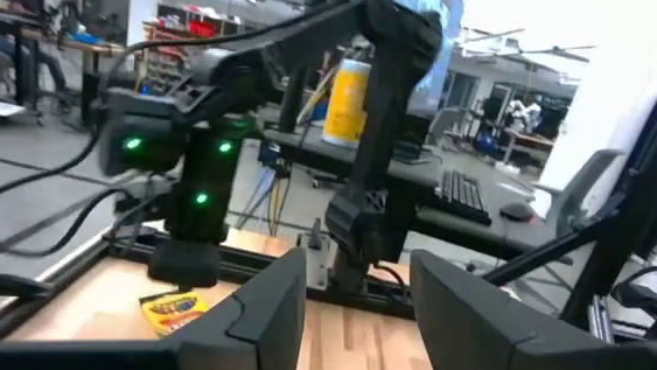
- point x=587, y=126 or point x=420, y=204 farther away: Point x=587, y=126.
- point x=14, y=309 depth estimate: 0.39 m.
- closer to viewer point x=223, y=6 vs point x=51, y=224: Point x=51, y=224.
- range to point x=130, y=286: 0.49 m.
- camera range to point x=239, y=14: 4.35 m.
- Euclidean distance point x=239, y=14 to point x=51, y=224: 3.15 m.
